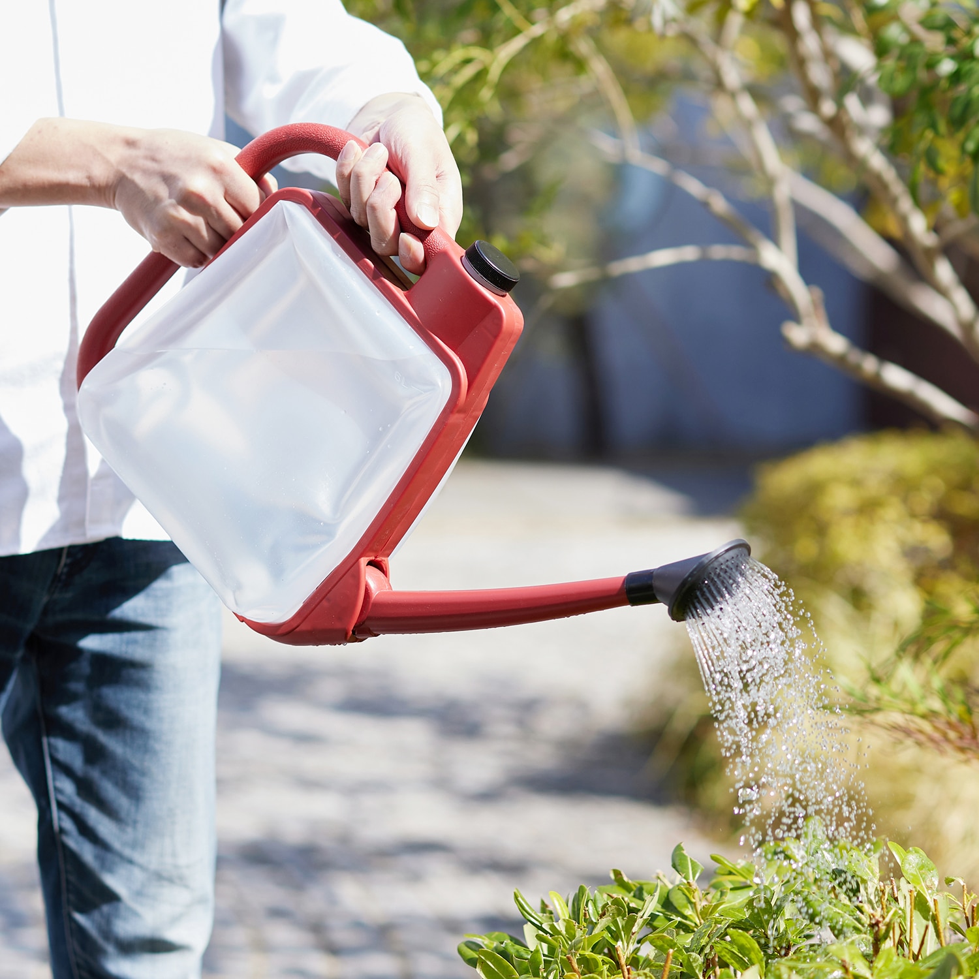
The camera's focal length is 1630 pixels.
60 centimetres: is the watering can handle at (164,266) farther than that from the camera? yep
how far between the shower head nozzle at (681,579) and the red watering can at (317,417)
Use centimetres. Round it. 30 centimetres
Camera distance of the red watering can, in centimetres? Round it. 120 centimetres
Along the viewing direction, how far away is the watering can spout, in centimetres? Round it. 114 centimetres
